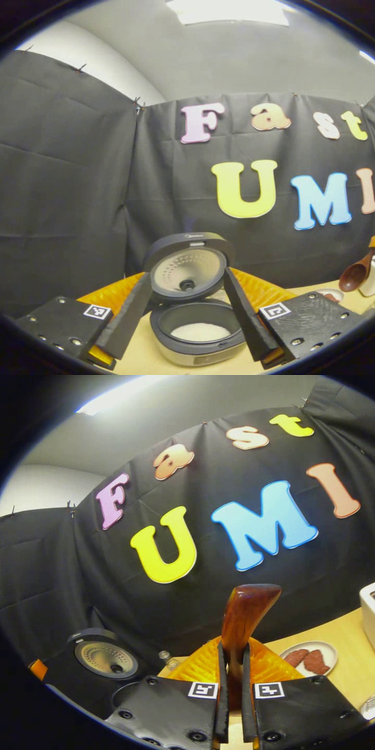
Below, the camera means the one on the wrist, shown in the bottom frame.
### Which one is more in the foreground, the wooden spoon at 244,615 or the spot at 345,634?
the wooden spoon at 244,615

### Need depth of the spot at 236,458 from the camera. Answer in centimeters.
Its depth is about 62.5 centimeters.

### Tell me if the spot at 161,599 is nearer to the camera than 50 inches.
yes

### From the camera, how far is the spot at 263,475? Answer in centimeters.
The camera is 57.9 centimeters from the spot at 263,475.

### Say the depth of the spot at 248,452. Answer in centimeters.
Maybe 59.9 centimeters.

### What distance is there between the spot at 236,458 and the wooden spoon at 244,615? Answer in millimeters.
It comes to 813 millimeters.

